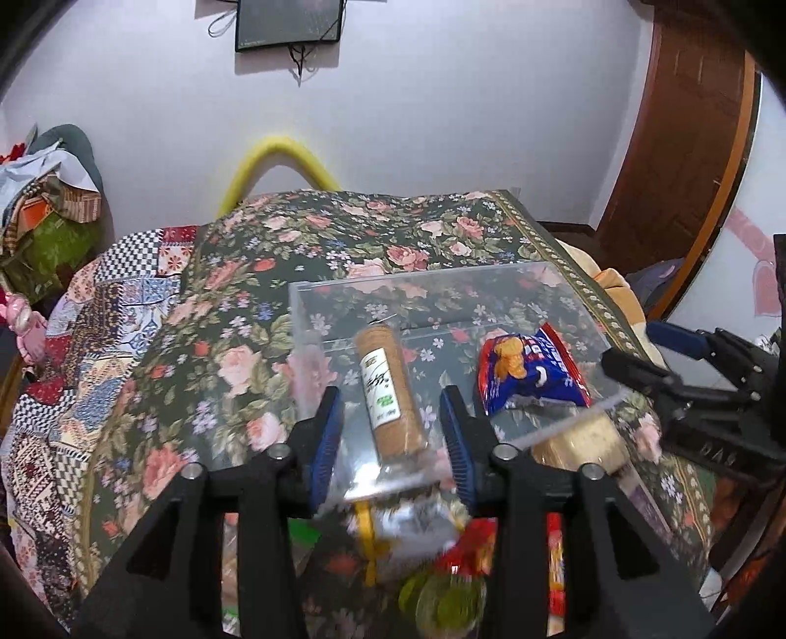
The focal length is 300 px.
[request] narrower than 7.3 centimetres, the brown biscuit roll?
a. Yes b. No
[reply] a
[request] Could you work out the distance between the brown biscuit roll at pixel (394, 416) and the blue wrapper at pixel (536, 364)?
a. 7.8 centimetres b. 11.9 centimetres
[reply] b
